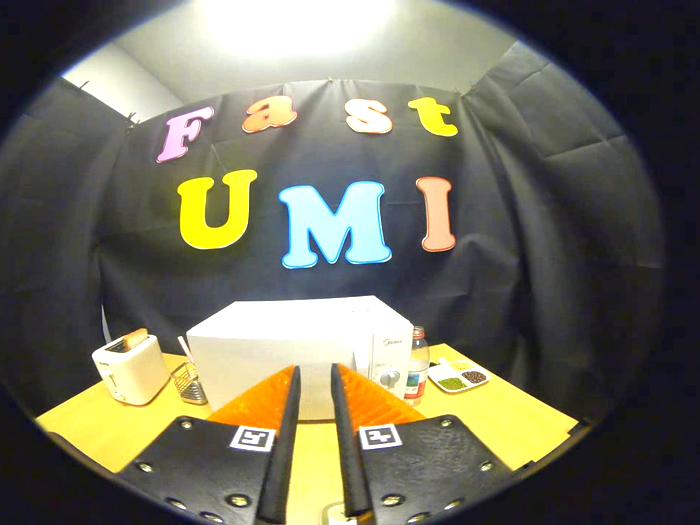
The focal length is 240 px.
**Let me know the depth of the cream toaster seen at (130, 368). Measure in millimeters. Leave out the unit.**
303

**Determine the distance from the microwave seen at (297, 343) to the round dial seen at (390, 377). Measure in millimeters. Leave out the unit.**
178

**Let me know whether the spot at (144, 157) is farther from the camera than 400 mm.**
Yep

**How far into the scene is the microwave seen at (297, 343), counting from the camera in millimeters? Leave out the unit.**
349

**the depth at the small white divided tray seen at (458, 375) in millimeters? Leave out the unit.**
505

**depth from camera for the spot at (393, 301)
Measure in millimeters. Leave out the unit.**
762

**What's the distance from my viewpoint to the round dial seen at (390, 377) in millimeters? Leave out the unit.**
368

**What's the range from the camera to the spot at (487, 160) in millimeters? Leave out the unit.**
765

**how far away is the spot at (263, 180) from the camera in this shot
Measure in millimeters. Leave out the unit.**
735

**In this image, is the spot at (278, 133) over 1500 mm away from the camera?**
Nope

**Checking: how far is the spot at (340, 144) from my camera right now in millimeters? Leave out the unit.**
761

